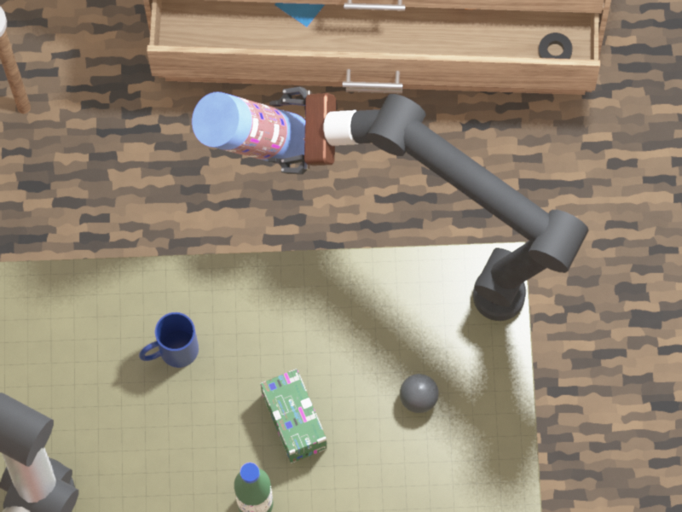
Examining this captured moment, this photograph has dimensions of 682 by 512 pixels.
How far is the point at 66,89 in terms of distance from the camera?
18.907 ft

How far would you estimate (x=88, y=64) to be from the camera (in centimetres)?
578.0

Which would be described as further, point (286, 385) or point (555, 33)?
point (555, 33)

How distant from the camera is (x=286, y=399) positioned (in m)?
4.609

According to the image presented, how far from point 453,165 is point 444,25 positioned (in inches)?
45.43

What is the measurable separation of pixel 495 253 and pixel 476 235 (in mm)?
1035

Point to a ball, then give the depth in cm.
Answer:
[419, 393], 462.0 cm

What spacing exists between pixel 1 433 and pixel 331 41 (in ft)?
4.973

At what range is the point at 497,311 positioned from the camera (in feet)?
15.401

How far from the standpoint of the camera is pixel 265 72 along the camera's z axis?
5405 millimetres

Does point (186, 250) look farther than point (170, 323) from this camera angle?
Yes

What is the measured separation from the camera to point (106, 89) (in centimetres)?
576.2

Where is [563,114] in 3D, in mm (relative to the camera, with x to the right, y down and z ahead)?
(465, -294, 5734)

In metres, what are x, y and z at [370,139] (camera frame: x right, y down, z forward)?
(0.047, -0.187, 4.427)

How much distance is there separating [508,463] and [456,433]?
10.2cm

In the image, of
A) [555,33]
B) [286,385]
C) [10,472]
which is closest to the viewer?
[10,472]

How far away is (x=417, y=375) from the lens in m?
4.640

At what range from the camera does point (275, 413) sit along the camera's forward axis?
4602mm
